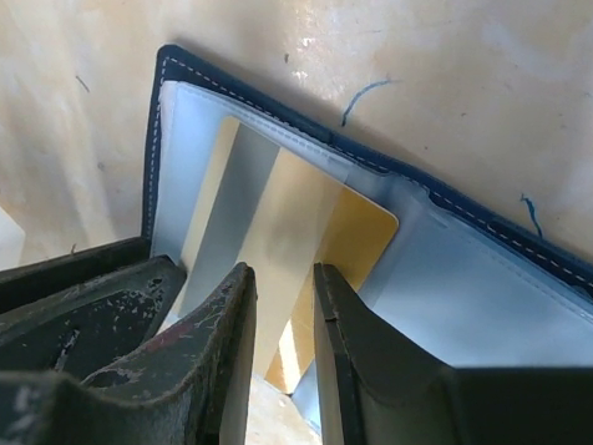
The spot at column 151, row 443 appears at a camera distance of 50 millimetres.
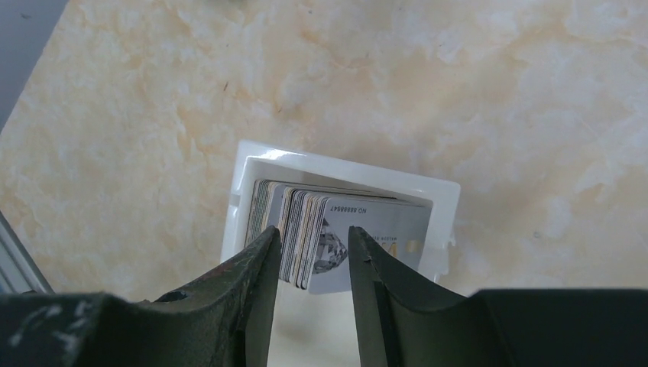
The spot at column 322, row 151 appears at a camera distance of 251 millimetres.
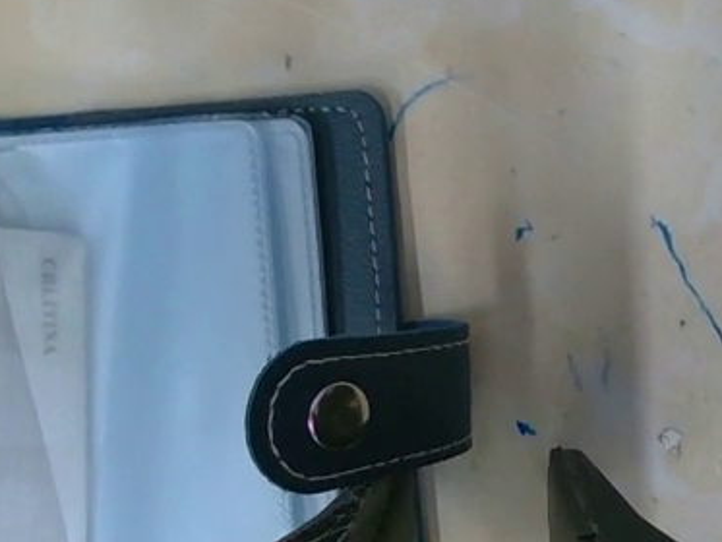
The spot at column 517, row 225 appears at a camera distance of 142 millimetres.
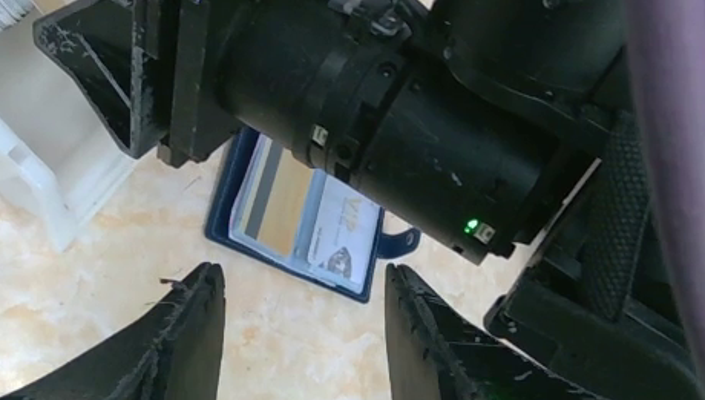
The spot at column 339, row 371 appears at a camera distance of 506 millimetres.
